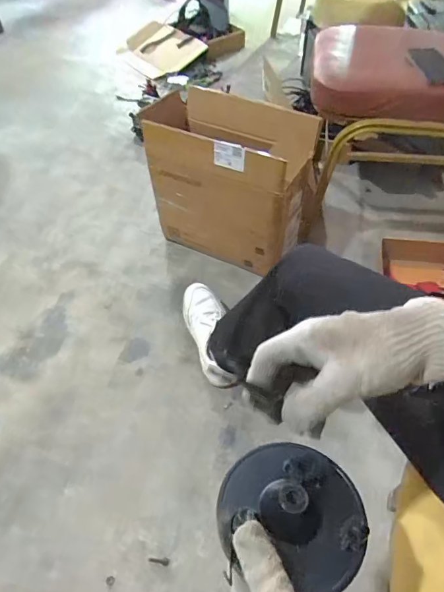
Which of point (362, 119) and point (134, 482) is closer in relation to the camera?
point (134, 482)

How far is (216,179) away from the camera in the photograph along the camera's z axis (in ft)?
3.205

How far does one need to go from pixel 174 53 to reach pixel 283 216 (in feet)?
5.778

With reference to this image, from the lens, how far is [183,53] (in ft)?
7.365

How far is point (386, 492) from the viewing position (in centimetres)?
81.2

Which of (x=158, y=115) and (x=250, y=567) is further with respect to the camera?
(x=158, y=115)

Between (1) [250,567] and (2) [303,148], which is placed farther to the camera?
(2) [303,148]

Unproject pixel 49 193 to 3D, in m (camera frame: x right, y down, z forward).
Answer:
(-0.589, -0.353, 1.365)

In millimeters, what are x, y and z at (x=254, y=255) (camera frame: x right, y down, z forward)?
(94, -121, 1173)

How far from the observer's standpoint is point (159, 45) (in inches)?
90.70

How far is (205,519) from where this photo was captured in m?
0.799

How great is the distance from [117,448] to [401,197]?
1.163 m

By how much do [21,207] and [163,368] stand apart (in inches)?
30.76

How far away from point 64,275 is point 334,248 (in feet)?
2.744

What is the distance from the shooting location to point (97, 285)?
112.6 centimetres

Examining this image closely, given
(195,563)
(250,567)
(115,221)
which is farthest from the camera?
(115,221)

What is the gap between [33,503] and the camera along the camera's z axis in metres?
0.810

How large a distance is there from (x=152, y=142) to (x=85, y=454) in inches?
28.54

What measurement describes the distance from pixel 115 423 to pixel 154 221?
2.308 feet

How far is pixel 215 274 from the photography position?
1.226 metres

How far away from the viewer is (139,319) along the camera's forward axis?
1118 mm

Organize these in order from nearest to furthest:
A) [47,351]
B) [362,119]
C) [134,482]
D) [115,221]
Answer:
[134,482] < [362,119] < [47,351] < [115,221]

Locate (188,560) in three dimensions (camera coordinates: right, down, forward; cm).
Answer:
(-6.1, 48.0, 75.7)
